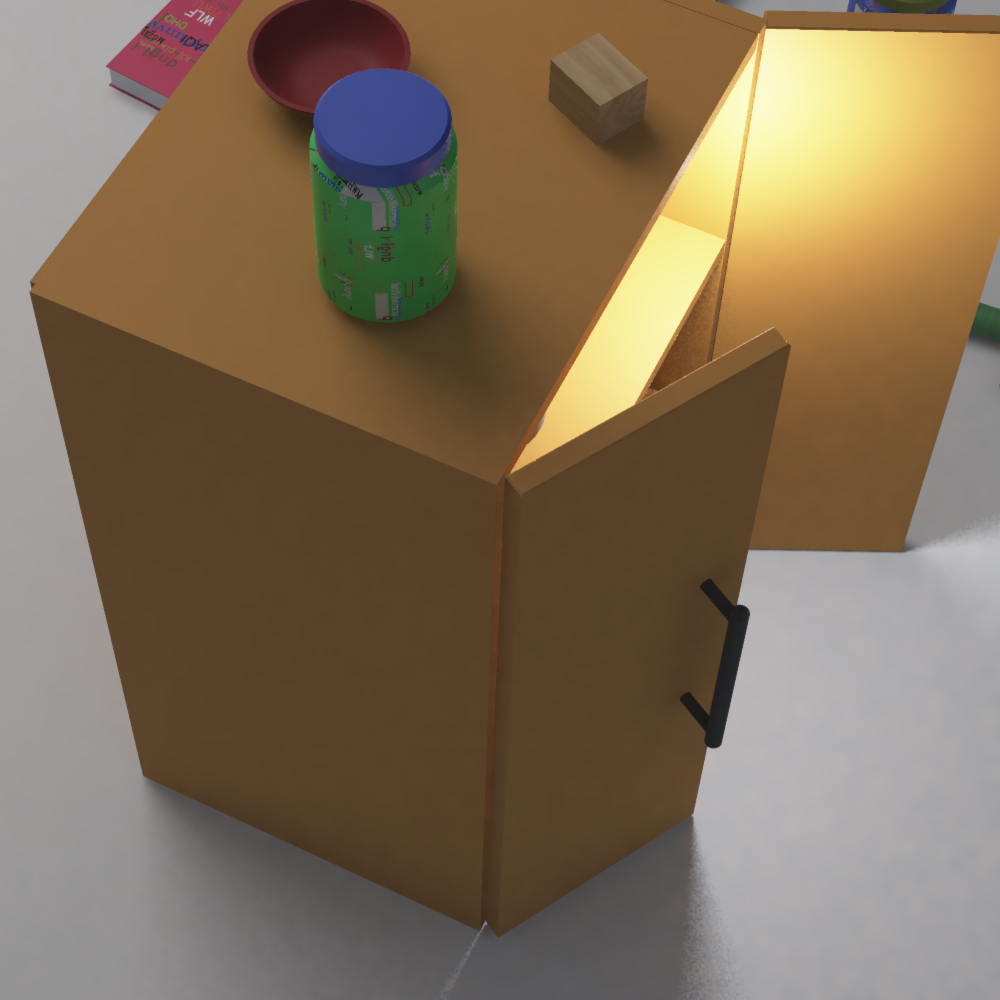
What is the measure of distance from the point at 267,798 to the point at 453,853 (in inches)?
5.63

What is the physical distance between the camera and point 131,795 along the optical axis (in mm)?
1601

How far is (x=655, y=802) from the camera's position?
5.039 feet

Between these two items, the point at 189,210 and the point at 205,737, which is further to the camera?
the point at 205,737

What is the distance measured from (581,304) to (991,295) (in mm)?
774

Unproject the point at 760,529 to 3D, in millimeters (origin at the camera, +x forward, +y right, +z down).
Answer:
(1696, 188, 21)

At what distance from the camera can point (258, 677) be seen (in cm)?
139.7

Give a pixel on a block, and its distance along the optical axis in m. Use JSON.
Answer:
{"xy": [597, 89], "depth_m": 1.204}

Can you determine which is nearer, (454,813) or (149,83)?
(454,813)

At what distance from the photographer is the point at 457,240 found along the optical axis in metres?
1.187

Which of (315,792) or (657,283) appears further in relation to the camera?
(315,792)

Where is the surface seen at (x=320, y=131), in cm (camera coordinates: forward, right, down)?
(107.1, -8.2, -16.8)

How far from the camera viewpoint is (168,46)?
1.950 metres

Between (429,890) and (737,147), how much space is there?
0.528 m

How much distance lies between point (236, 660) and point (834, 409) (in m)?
0.447

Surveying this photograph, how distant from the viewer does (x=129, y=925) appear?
5.084 feet

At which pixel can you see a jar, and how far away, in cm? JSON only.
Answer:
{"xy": [384, 194], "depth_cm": 107.4}

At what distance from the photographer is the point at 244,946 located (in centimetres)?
154.3

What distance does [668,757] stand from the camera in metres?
1.487
